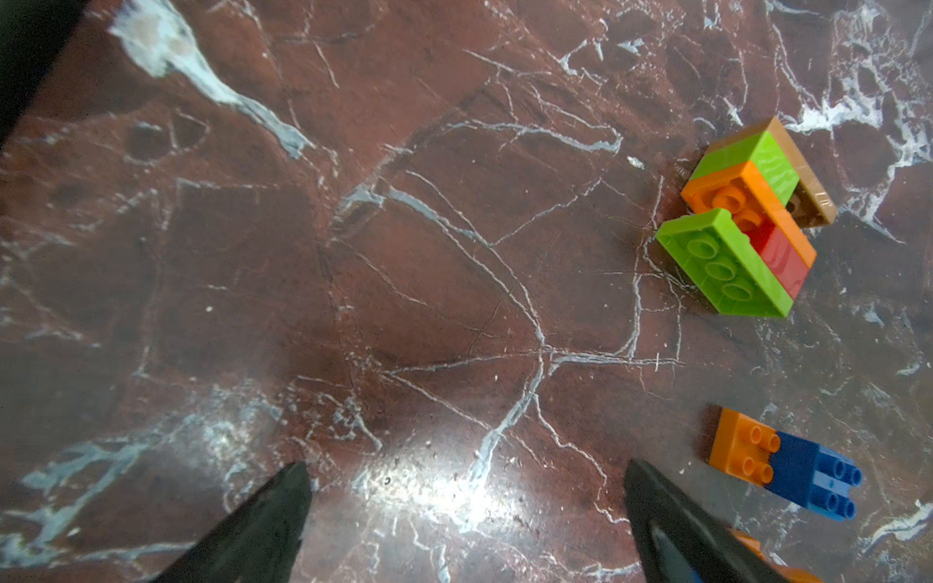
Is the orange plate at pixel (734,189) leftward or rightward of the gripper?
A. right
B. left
A. right

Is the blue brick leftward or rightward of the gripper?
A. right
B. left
A. right

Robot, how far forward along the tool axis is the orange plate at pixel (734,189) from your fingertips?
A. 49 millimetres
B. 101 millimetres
B. 101 millimetres

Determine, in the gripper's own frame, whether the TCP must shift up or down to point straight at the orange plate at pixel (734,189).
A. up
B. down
A. up

